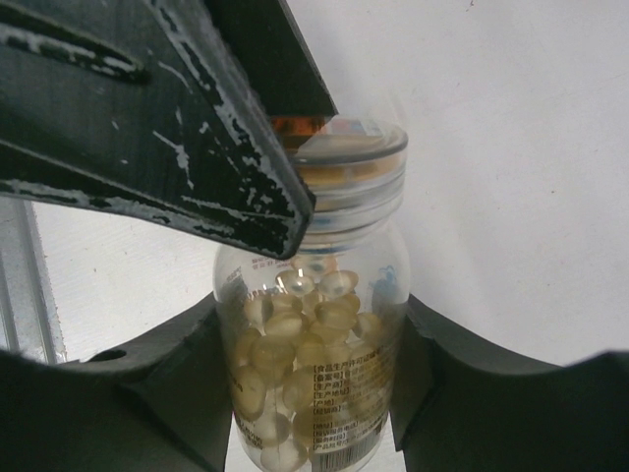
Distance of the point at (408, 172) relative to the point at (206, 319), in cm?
Roughly 23.5 centimetres.
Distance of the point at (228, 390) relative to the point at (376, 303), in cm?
Roughly 5.4 centimetres.
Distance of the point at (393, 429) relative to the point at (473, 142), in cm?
Roughly 24.2 centimetres.
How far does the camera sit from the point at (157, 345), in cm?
I'd say 8.1 centimetres.
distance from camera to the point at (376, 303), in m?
About 0.096 metres from the camera.
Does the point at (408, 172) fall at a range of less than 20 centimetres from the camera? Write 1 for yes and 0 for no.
0
